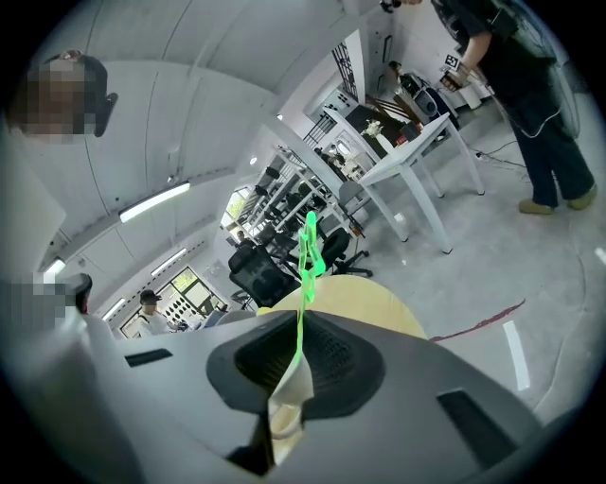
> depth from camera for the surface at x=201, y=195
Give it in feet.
9.4 feet.
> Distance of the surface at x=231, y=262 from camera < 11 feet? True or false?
True.
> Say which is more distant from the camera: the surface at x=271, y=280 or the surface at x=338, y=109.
The surface at x=338, y=109.
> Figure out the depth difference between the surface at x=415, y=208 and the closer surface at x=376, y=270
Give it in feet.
0.8 feet.
